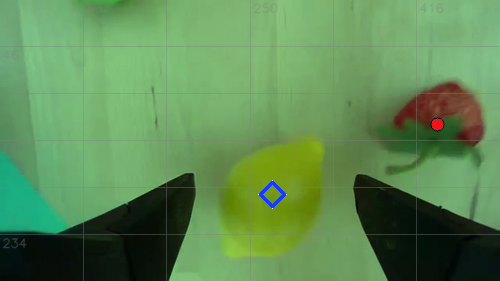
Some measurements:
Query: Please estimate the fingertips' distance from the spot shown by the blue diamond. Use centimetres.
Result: approximately 1.3 centimeters
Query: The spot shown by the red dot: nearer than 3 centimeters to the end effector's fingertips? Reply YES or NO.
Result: NO
